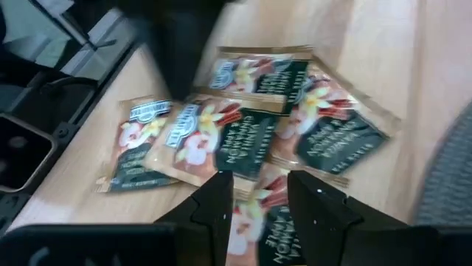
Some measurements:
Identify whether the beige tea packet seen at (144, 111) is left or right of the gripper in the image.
left
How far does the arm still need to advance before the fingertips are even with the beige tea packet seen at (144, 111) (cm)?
approx. 8cm
